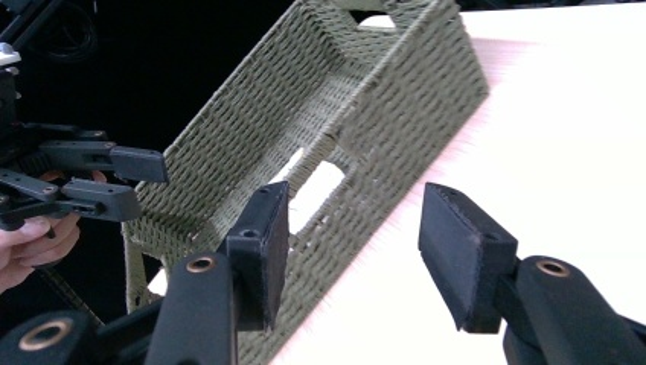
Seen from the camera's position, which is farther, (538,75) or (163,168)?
(538,75)

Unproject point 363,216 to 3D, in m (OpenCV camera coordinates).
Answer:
(0.038, 0.032, 0.309)

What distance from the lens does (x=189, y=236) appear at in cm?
49.7

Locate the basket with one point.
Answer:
(343,99)

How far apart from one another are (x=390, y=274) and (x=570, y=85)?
8.99 inches

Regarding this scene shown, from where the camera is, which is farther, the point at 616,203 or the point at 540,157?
the point at 540,157

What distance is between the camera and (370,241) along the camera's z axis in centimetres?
32.5

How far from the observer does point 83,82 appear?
0.857 m

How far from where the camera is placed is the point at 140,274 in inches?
13.38

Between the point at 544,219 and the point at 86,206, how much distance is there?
12.24 inches

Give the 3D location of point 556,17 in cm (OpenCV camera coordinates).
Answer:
(23.9, -16.8, 33.4)

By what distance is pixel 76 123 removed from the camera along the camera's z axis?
88.9cm

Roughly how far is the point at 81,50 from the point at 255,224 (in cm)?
101.7

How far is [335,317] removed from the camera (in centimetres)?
30.3

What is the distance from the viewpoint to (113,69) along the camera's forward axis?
0.878 m

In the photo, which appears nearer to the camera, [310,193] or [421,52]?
[421,52]

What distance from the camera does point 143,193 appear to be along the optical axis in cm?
44.5

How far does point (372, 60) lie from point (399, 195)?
0.230 meters
